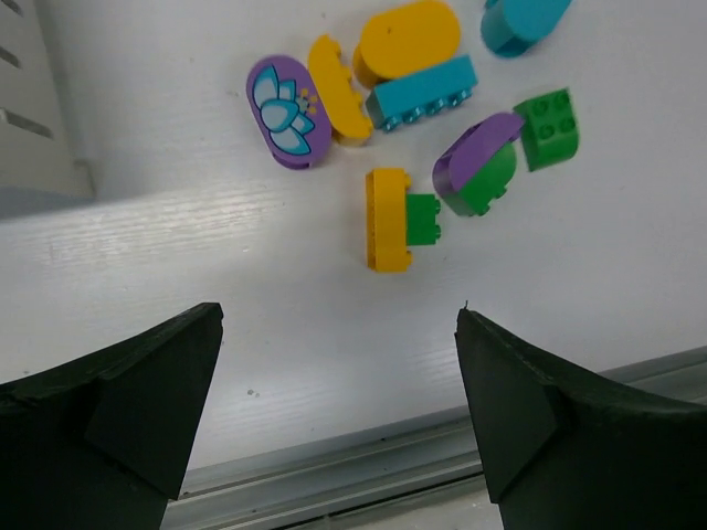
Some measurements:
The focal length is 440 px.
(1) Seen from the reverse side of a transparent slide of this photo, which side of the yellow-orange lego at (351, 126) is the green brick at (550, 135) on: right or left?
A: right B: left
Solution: B
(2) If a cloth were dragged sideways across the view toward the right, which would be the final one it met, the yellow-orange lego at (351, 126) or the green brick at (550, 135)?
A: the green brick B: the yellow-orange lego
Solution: A
